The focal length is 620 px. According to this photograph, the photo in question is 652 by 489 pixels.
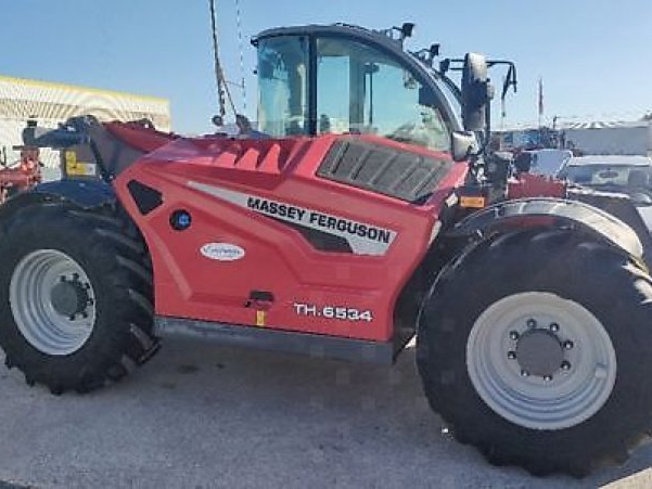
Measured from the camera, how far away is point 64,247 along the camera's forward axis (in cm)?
425

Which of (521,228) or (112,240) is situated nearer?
(521,228)

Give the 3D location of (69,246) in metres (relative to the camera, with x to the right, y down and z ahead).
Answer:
(-1.73, 0.01, 4.22)

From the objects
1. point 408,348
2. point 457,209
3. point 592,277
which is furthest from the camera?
point 408,348

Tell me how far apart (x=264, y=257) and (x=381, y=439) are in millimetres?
1274

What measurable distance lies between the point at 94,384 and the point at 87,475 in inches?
42.0

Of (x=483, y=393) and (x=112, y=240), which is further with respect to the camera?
(x=112, y=240)

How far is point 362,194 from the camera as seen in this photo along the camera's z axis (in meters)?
3.54

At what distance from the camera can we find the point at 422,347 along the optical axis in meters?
3.30

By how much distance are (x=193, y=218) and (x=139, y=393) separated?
1359mm

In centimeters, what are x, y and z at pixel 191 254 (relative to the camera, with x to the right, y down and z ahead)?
(-85, 6, 393)

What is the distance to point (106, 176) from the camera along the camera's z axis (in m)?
4.79

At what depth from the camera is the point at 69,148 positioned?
488cm

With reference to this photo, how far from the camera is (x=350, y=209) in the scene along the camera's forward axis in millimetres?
3527

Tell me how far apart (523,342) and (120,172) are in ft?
9.88

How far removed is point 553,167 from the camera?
14311 millimetres

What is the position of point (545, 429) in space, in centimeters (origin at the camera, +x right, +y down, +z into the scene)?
(112, 95, 313)

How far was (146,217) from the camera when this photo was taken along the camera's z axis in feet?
13.3

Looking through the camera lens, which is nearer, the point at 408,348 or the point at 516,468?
the point at 516,468

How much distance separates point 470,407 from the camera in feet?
10.6

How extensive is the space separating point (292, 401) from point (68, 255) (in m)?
1.82

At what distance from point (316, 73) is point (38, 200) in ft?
7.51

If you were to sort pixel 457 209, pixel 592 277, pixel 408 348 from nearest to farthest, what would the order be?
pixel 592 277
pixel 457 209
pixel 408 348
